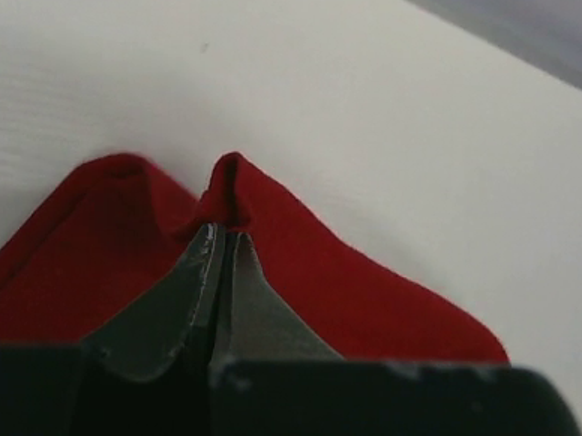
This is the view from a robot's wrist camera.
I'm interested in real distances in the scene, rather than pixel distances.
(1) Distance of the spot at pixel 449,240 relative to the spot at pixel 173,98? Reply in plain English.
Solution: Best guess: 16.7 cm.
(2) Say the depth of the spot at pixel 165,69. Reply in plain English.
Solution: Maybe 21.0 cm.
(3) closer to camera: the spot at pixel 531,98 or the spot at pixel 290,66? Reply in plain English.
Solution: The spot at pixel 290,66, it seems.
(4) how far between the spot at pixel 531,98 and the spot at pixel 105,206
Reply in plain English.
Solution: About 25.3 cm.
